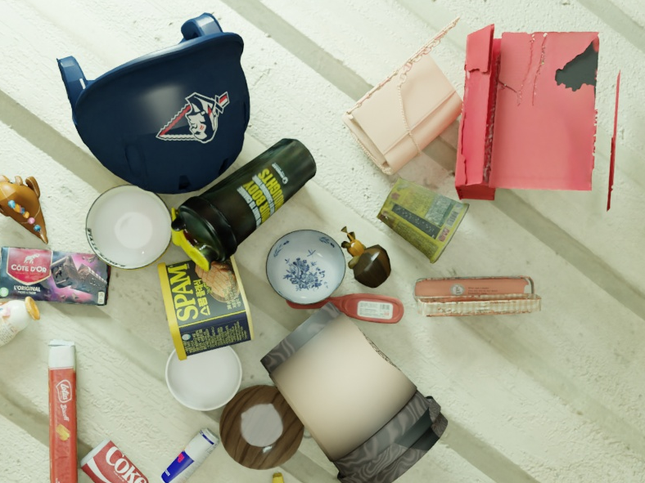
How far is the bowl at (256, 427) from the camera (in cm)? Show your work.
Edge pixels: (219, 427), (304, 427)
True size across the line of sight ≈ 12.1 cm
Size in pixels = 304 - 219 = 85 px
Focal length ≈ 750 px
Depth = focal length · true size / size in pixels = 750 · 12.1 / 85 = 106.8 cm
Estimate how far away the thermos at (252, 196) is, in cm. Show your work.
Edge pixels: (184, 251), (299, 140)
True size across the line of sight ≈ 21.8 cm
Size in pixels = √((299 - 184)² + (251 - 140)²) = 160 px
Depth = focal length · true size / size in pixels = 750 · 21.8 / 160 = 102.2 cm
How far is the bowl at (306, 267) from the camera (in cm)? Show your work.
Edge pixels: (265, 266), (347, 266)
True size across the line of sight ≈ 11.6 cm
Size in pixels = 347 - 265 = 82 px
Depth = focal length · true size / size in pixels = 750 · 11.6 / 82 = 106.1 cm
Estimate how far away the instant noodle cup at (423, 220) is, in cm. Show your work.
Edge pixels: (386, 198), (453, 236)
True size across the line of sight ≈ 11.1 cm
Size in pixels = √((453 - 386)² + (236 - 198)²) = 77 px
Depth = focal length · true size / size in pixels = 750 · 11.1 / 77 = 108.1 cm
